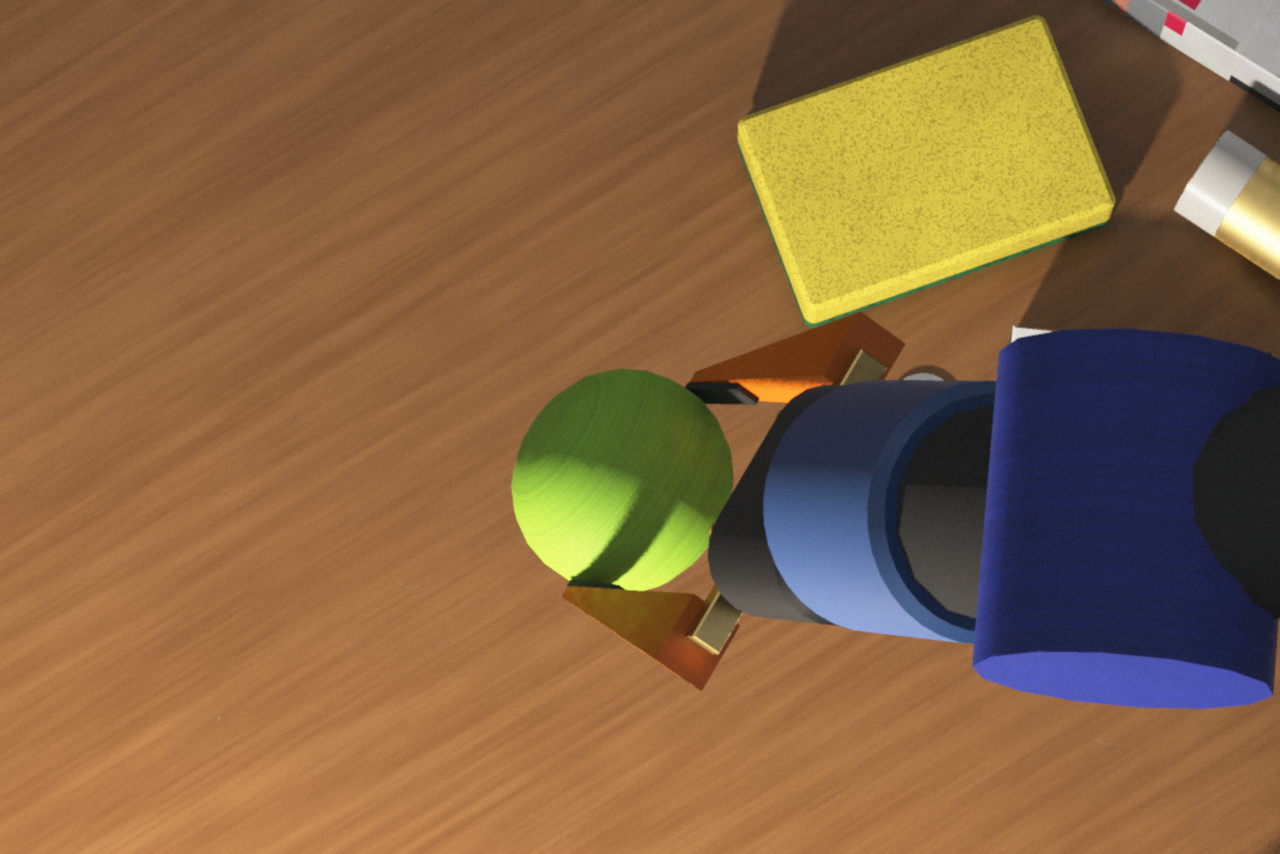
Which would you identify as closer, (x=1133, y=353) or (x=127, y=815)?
(x=1133, y=353)

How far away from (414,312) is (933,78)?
0.642 ft

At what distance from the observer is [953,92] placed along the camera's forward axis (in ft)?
5.62

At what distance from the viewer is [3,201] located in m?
1.74

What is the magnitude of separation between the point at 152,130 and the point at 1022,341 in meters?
0.70

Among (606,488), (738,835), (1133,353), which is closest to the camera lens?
(1133,353)

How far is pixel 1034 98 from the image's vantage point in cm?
171.2

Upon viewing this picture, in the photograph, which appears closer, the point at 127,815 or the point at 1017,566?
the point at 1017,566

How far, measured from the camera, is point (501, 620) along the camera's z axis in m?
1.70

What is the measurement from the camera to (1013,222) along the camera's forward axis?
1.70 metres

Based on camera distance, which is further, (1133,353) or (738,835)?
(738,835)

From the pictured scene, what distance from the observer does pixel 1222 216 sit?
1.70 m

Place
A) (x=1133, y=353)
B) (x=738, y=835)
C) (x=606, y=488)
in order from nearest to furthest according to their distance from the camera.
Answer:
(x=1133, y=353) → (x=606, y=488) → (x=738, y=835)

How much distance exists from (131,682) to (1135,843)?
344mm

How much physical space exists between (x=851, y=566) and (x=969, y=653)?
528 millimetres

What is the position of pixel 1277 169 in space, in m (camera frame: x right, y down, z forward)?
(0.217, -0.088, 1.704)

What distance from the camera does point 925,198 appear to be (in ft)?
5.59

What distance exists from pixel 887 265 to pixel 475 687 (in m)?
0.20

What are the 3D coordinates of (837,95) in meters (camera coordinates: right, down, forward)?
(0.068, -0.113, 1.713)

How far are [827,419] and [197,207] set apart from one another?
1.881ft

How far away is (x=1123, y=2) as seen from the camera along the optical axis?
1.73 meters

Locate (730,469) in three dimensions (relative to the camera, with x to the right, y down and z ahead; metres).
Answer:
(0.025, 0.012, 1.360)

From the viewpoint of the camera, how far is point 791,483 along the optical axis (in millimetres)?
1201
